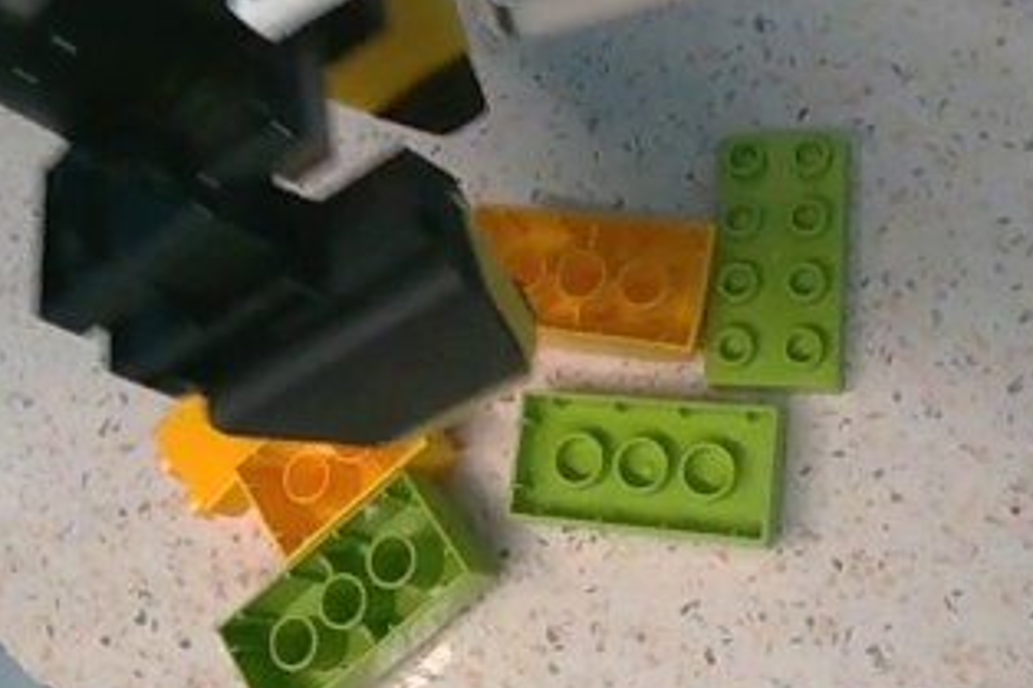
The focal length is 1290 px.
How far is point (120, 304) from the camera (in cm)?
21.4
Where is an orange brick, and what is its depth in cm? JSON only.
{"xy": [616, 284], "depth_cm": 31.2}
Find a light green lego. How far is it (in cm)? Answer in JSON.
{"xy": [778, 301], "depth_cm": 30.8}
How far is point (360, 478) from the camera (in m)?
0.328
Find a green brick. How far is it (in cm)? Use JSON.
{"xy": [662, 465], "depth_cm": 30.2}
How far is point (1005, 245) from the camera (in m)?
0.301
